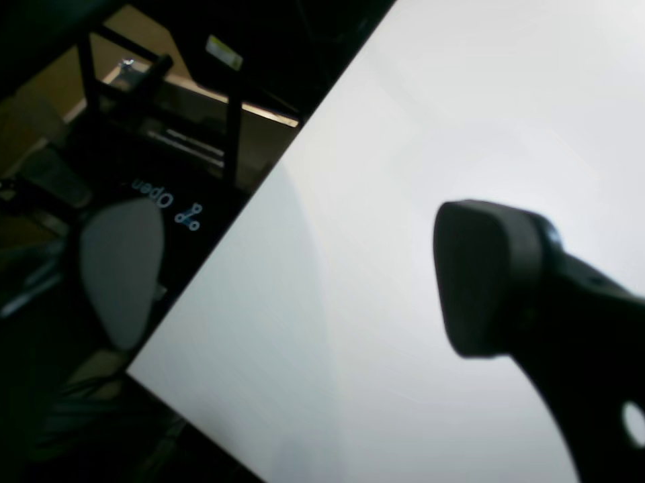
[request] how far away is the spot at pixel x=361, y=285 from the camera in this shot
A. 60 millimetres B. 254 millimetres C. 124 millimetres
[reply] B. 254 millimetres
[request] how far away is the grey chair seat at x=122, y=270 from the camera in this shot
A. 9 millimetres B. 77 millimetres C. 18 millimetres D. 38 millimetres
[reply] B. 77 millimetres
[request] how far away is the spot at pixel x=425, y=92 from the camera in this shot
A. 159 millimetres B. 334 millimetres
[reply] B. 334 millimetres
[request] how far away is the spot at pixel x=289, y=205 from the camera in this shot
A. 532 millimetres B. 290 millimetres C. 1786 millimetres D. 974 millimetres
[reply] B. 290 millimetres
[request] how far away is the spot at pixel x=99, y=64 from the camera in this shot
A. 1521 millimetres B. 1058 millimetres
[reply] B. 1058 millimetres
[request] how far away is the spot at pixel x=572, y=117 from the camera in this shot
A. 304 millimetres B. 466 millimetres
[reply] A. 304 millimetres
